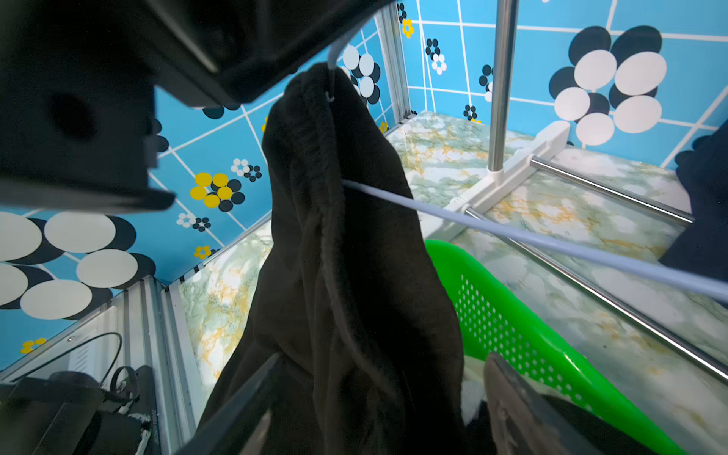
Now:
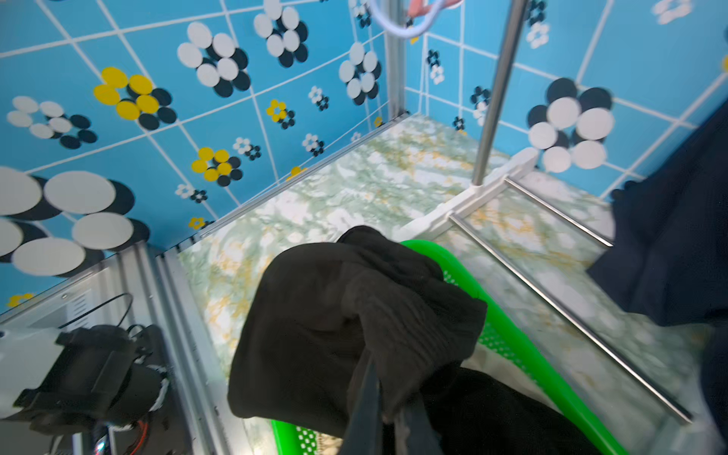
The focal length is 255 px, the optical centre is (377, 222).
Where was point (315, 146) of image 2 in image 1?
hidden
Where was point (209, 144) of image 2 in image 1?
[206, 169]
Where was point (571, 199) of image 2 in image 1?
[622, 173]
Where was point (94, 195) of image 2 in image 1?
[95, 232]
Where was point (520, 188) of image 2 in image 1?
[552, 168]
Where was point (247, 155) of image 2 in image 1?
[247, 176]
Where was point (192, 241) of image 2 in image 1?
[195, 271]
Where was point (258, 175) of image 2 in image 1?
[261, 196]
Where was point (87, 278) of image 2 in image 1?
[94, 318]
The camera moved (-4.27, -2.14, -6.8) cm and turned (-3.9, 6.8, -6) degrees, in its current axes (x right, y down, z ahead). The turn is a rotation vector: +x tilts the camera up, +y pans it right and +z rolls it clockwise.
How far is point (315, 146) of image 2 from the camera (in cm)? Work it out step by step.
In image 1: hidden, so can't triangulate
Estimated depth ≈ 70.8 cm
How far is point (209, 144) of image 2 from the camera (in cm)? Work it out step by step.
In image 1: (206, 169)
Lens distortion: small
Corrected for the turn = (206, 169) rotated by (3.9, -6.8, 6) degrees = (162, 123)
Disparity in x = 162 - 209 = -47 px
Pixels from centre = 162 - 377 = -215 px
Depth = (focal length * move right - pixels from centre * move ahead) / disparity = (255 * (-4.27) - (-215) * (-6.8)) / (-47) = (-1088.85 - 1462) / (-47) = -2550.85 / (-47) = 54.3 cm
